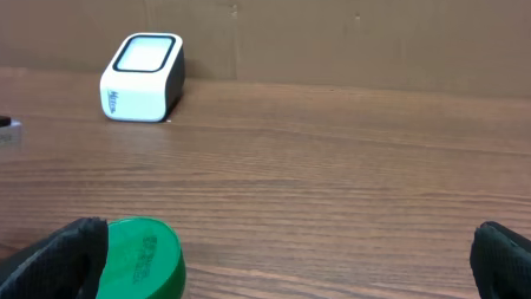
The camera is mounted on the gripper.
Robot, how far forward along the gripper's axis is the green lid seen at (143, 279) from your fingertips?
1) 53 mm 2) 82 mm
1
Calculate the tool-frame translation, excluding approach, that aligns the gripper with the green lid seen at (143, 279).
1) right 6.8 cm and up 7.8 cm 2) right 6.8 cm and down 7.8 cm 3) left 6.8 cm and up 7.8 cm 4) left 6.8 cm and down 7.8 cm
4
